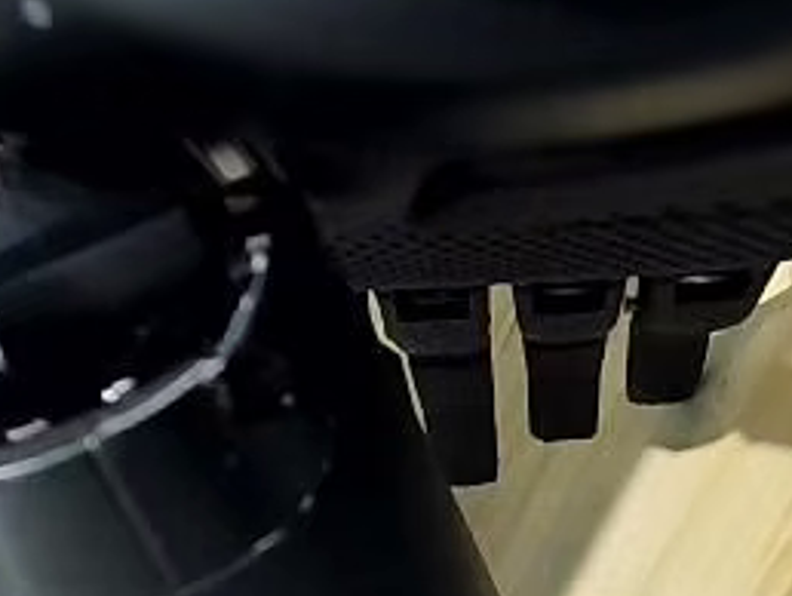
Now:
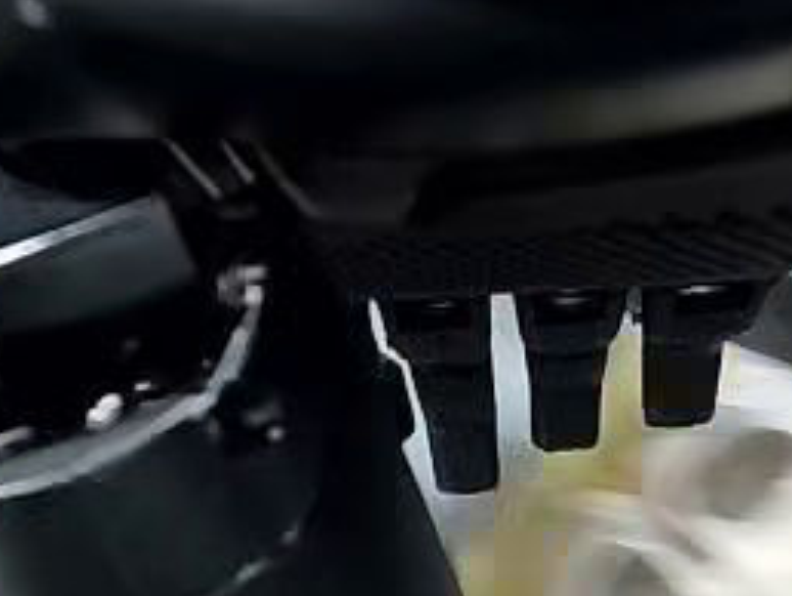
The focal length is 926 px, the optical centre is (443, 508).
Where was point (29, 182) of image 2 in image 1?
on the gripper
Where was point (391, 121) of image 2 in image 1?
on the gripper
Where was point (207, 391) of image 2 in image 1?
moved
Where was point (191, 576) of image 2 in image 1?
on the gripper
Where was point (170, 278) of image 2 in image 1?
on the gripper
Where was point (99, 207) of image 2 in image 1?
on the gripper
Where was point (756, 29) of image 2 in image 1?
on the gripper
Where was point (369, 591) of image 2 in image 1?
on the gripper
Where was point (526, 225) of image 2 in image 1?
on the gripper
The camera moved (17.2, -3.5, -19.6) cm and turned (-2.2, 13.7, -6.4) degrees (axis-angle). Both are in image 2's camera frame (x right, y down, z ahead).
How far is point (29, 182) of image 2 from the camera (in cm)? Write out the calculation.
In image 1: it moves with the camera, so can't triangulate
Estimated depth ≈ 5.4 cm
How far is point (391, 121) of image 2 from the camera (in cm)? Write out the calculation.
In image 1: it moves with the camera, so can't triangulate
Estimated depth ≈ 5.0 cm
